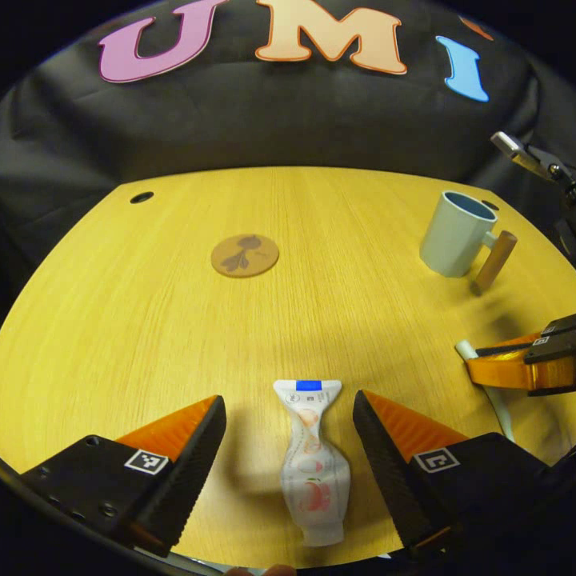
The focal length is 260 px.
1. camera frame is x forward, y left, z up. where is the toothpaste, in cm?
12.1, -1.3, -11.7
